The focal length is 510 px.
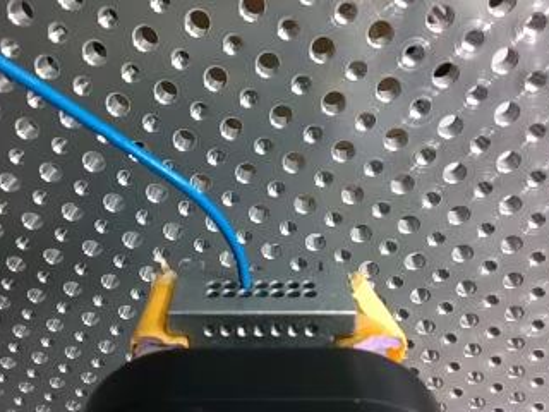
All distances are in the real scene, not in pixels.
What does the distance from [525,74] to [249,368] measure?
6.24 inches

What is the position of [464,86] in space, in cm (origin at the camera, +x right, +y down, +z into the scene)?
(6.8, -4.3, 19.1)

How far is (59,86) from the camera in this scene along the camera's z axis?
7.72 inches

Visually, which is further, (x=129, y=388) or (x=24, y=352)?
(x=24, y=352)

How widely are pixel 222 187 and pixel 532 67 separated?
123 mm

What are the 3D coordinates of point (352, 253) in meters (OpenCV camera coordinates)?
(0.035, 0.021, 0.231)

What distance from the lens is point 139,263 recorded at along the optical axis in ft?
0.78

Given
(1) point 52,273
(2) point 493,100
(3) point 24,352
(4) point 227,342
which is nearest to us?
(4) point 227,342

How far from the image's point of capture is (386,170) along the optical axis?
0.21 metres

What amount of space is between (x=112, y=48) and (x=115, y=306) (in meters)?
0.13

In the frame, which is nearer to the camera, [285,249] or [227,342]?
[227,342]

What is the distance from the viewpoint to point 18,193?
22.1cm

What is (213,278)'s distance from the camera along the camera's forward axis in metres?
0.13

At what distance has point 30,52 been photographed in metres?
0.19

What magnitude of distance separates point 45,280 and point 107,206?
5.7 centimetres

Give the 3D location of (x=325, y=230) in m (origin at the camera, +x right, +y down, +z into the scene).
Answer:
(0.022, 0.011, 0.225)

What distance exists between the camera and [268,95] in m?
0.20

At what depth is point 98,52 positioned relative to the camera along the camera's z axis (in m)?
0.19

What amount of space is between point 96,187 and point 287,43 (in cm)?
10.0

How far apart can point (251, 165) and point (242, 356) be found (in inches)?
5.42

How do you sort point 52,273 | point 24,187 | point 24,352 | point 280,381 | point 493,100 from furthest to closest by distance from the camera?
point 24,352, point 52,273, point 24,187, point 493,100, point 280,381

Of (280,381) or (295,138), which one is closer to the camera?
(280,381)

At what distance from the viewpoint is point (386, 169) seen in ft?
0.69
